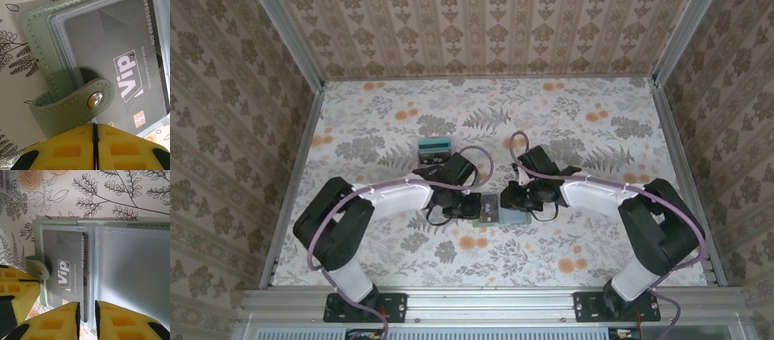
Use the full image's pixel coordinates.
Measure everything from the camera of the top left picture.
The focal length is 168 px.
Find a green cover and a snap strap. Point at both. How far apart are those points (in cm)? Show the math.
Green cover: pixel (39, 48), depth ≈ 8.1 cm
Snap strap: pixel (82, 104), depth ≈ 8.4 cm
Difference across the image ≈ 3.4 cm
Depth difference = 8.4 - 8.1 = 0.3 cm
Distance = sqrt(difference across the image^2 + depth difference^2) = sqrt(3.4^2 + 0.3^2) = 3.4 cm
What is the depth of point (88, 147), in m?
0.065
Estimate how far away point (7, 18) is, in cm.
7.6
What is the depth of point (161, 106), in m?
0.120
